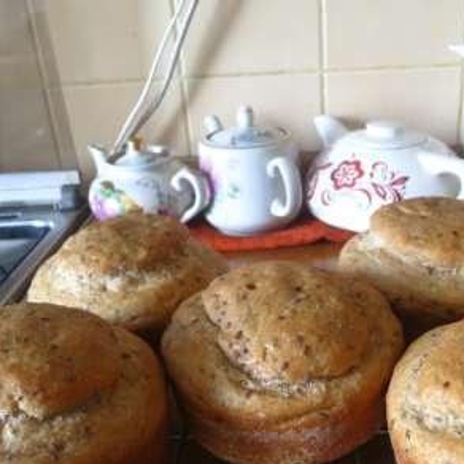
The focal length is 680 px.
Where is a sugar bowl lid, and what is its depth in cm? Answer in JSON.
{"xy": [242, 132], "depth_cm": 56.2}
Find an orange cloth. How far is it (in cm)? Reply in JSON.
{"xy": [269, 239], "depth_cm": 57.7}
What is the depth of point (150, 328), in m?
0.424
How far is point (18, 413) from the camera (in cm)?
33.2
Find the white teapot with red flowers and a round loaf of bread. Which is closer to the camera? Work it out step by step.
White teapot with red flowers: at (382, 172), depth ≈ 54.6 cm
Round loaf of bread: at (283, 364), depth ≈ 36.2 cm
Compare the depths: 36.2 < 54.6
Closer to the camera: round loaf of bread
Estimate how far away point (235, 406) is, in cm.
36.4
